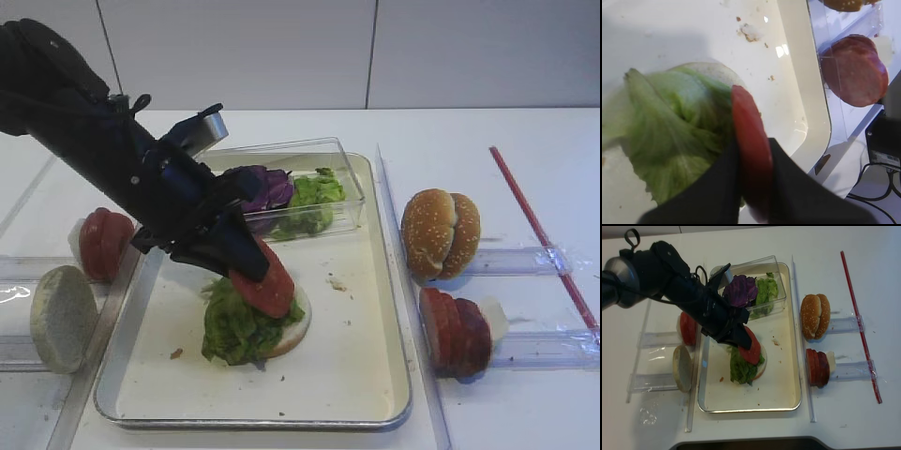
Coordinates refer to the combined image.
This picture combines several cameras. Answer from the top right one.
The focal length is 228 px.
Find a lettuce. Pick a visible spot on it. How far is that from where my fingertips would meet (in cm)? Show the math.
Where the fingertips would meet: pixel (753, 154), depth ≈ 12.1 cm
Lettuce: pixel (667, 140), depth ≈ 12.4 cm
Ahead = object depth − fingertip depth = 12.4 − 12.1 = 0.3 cm
Right of the fingertips ≈ -4.6 cm
Down from the fingertips ≈ -0.7 cm
Straight-line distance = √(ahead² + right² + down²) = √(0.3² + (-4.6)² + (-0.7)²) = 4.7 cm
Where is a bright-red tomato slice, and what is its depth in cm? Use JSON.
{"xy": [750, 140], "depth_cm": 9.7}
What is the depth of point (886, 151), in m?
0.439
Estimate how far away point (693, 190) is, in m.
0.070
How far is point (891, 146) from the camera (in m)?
0.432
